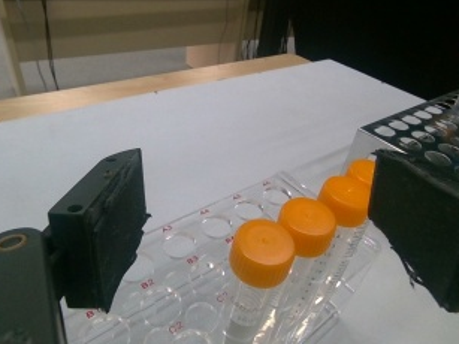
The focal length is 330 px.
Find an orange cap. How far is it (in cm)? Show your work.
Location: (262, 249)
Opposite edges: (253, 286), (271, 222)
Apparent size = √((271 − 253)² + (286 − 222)²) = 66 px
True size ≈ 2.2 cm
Depth = focal length × true size ÷ apparent size = 330 × 2.2 ÷ 66 = 11.0 cm
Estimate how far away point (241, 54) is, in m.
1.94
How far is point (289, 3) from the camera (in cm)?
151.5
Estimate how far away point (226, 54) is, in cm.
190.7
